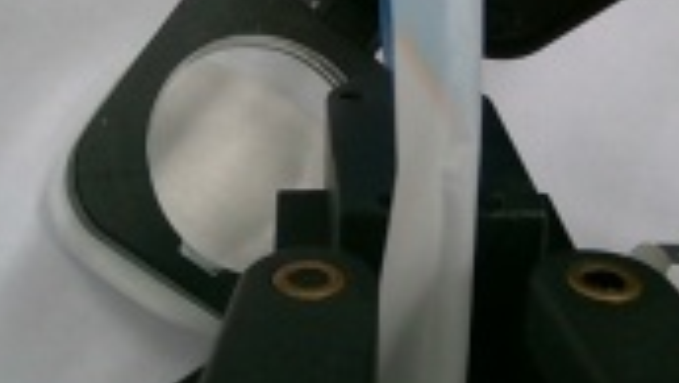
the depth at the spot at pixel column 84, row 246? 25.8 centimeters
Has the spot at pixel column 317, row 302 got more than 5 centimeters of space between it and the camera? yes
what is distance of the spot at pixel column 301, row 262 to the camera 8.1 centimeters
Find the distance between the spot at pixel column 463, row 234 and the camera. 8.5 centimeters
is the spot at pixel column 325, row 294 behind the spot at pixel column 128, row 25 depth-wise no
